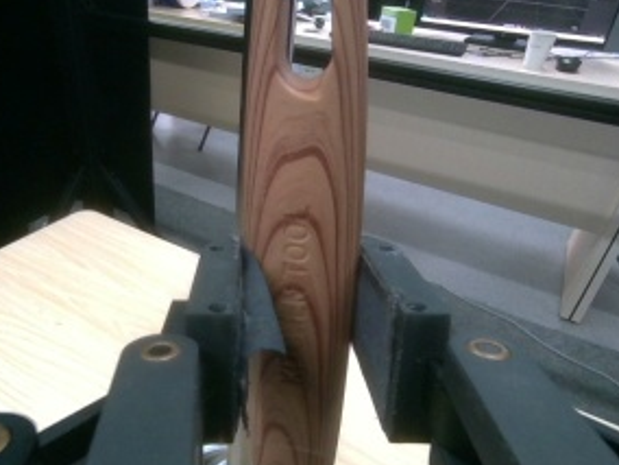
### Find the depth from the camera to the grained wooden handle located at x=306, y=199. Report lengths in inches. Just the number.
3.5

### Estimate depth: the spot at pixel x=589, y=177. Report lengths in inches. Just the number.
56.9

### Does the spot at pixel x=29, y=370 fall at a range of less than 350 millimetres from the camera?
No

